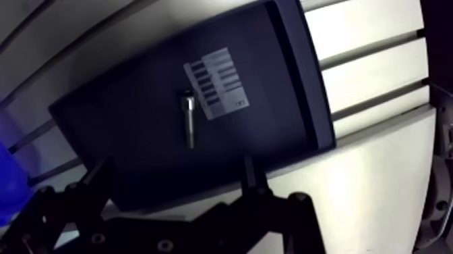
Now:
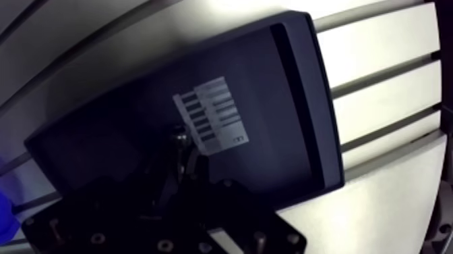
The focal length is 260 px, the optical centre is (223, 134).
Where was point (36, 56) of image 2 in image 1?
[61, 33]
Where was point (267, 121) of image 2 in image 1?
[265, 87]
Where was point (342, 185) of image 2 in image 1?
[334, 147]
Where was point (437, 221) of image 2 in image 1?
[433, 198]
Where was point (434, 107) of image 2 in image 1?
[422, 81]
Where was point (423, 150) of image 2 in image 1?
[413, 122]
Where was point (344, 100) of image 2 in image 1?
[334, 70]
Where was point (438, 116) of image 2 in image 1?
[427, 91]
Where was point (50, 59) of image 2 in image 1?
[74, 35]
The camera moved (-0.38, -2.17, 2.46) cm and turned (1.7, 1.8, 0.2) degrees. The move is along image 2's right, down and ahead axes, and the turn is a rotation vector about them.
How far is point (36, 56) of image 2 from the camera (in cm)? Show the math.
Same point in image 1: (61, 33)
Lens distortion: too large to triangulate
Depth ≈ 15.1 cm
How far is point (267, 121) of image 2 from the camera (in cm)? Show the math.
Same point in image 1: (265, 87)
Lens distortion: small
Without the rotation = (265, 87) rotated by (-1.7, -1.8, -0.2) degrees = (256, 95)
Shift in y = 95 - 121 = -26 px
Pixels from centre = 95 - 134 = -39 px
Depth = (focal length * move down - pixels from centre * move ahead) / shift = (260 * (-2.17) - (-39) * 2.46) / (-26) = (-564.2 - (-95.94)) / (-26) = -468.26 / (-26) = 18.0 cm
